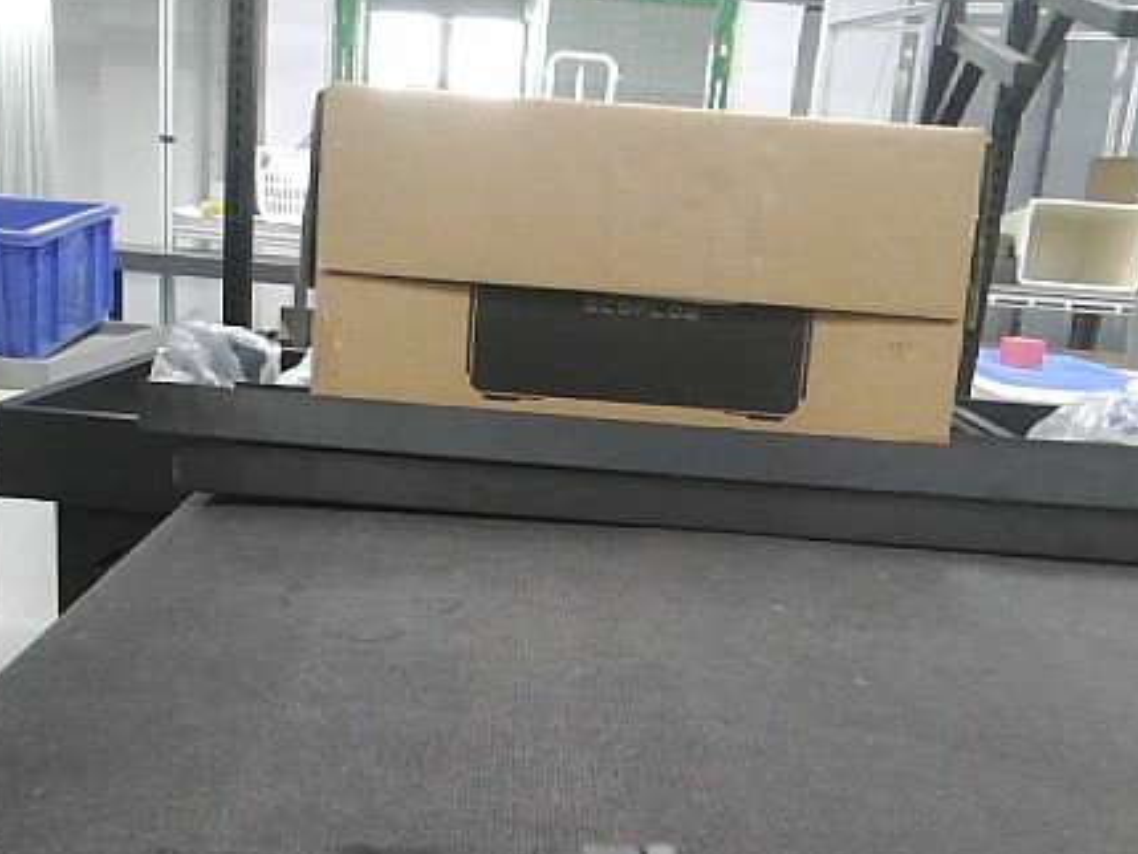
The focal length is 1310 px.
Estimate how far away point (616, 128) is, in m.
0.94
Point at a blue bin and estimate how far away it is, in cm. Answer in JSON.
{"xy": [9, 274], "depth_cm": 148.5}
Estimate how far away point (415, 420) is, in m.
0.90
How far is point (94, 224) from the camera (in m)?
1.70
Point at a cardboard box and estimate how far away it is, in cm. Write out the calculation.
Position in the image: (561, 258)
Edges: (316, 239), (967, 287)
Size in the image = sqrt((967 - 316)^2 + (287 - 239)^2) = 653 px
Actual size ≈ 47.2 cm
Depth = focal length * actual size / size in the image = 1310 * 47.2 / 653 = 94.7 cm
